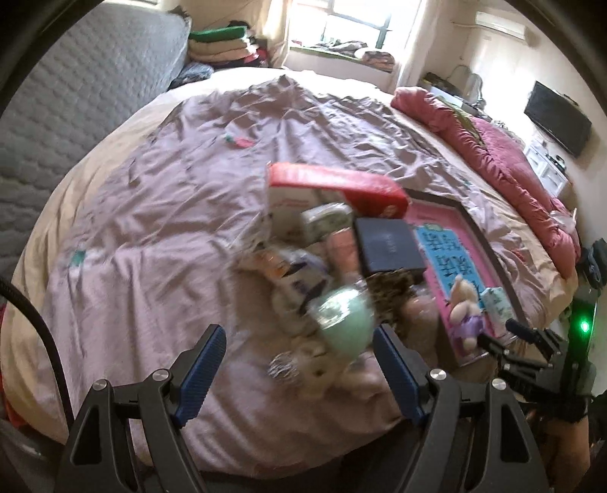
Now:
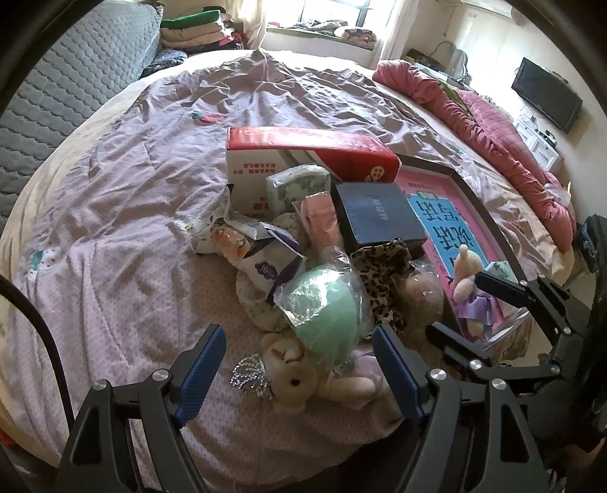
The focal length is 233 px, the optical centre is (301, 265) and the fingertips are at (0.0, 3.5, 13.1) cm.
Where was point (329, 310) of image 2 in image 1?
[348, 319]
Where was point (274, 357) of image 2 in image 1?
[303, 354]
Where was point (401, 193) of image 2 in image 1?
[409, 228]
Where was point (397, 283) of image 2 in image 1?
[400, 303]
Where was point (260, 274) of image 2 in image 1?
[295, 290]
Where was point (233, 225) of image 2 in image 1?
[274, 249]
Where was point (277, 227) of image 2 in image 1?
[309, 253]
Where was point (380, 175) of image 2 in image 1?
[392, 212]
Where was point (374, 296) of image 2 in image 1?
[382, 311]
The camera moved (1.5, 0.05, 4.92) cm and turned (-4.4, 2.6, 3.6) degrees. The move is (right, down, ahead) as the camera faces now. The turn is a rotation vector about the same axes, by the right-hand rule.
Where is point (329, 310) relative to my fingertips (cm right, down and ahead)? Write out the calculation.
In image 1: (348, 319)
Lens distortion: too large to triangulate
Estimated depth ≈ 12.5 cm
Right of the camera = (x − centre x) × depth / focal length = (329 − 301) × 12.5 / 233 = 1.5 cm
Down from the camera = (y − centre y) × depth / focal length = (310 − 265) × 12.5 / 233 = 2.4 cm
From the fingertips = (right, down, depth) − fingertips = (1.5, 2.4, 12.5) − (0.0, 3.5, 13.1) = (1.5, -1.1, -0.6) cm
If I closed now, would that point be between the fingertips? maybe
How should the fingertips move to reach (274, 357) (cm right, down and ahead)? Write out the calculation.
In image 1: (303, 354)
Lens distortion: too large to triangulate
Estimated depth ≈ 13.2 cm
Right of the camera ≈ -1.6 cm
Down from the camera ≈ 5.6 cm
From the fingertips = (right, down, depth) − fingertips = (-1.6, 5.6, 13.2) − (0.0, 3.5, 13.1) = (-1.6, 2.1, 0.1) cm
If I closed now, would that point be between the fingertips? no
